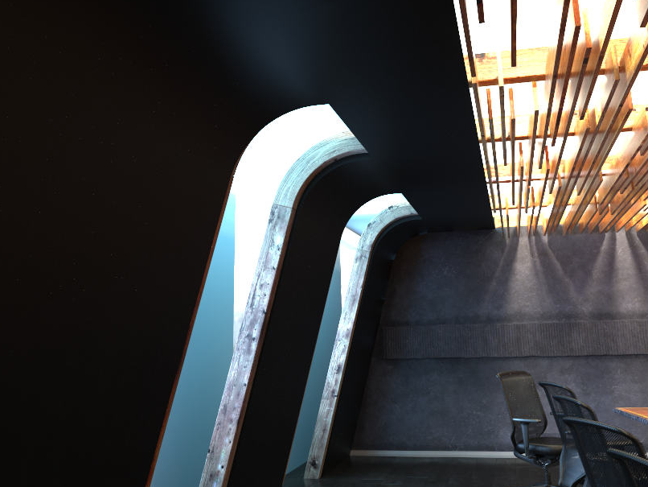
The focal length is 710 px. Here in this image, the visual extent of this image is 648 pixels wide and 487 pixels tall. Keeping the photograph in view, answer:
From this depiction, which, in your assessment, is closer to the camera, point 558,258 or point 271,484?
point 271,484

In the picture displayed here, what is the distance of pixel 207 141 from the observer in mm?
4016

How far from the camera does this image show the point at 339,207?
22.4 ft

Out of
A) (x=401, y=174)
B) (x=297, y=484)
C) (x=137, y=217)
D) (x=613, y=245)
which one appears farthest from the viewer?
(x=613, y=245)

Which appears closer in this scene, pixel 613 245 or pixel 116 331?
pixel 116 331

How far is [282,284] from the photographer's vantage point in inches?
232

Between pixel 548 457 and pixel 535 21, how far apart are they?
4.48m

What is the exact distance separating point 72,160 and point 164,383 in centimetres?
174

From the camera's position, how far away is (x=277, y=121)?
6483 millimetres

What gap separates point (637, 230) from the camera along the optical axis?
31.4ft

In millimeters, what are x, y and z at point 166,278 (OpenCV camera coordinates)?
(-870, 189, 3984)

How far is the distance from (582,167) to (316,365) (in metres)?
5.94

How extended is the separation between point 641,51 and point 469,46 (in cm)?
89

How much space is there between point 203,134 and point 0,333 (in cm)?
157

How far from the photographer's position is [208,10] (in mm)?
3037

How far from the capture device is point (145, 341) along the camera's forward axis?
394 cm

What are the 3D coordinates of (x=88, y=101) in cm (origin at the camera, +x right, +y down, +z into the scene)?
(-99, -60, 295)

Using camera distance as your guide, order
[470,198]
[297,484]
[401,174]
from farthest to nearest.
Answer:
[297,484], [470,198], [401,174]

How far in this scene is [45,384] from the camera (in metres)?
3.19

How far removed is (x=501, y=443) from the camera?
989 centimetres

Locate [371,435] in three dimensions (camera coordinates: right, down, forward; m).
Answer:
(0.67, 2.67, 10.34)

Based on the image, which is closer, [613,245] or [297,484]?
[297,484]

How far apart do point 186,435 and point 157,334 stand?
8.95 feet
